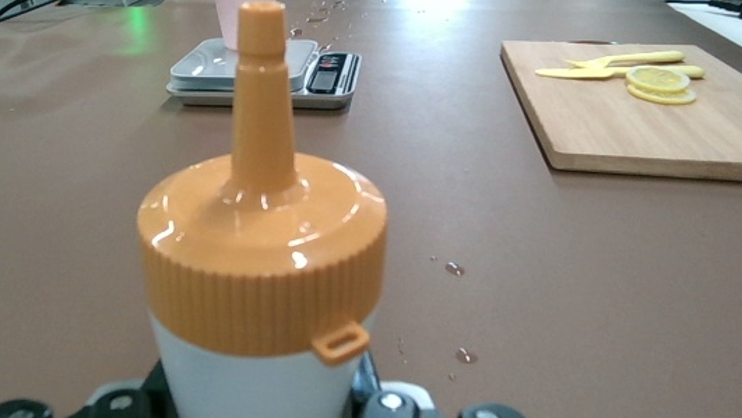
Estimate how far from the lens the bottle at pixel (262, 371) is. Report lengths in m. Return JSON. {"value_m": 0.099}
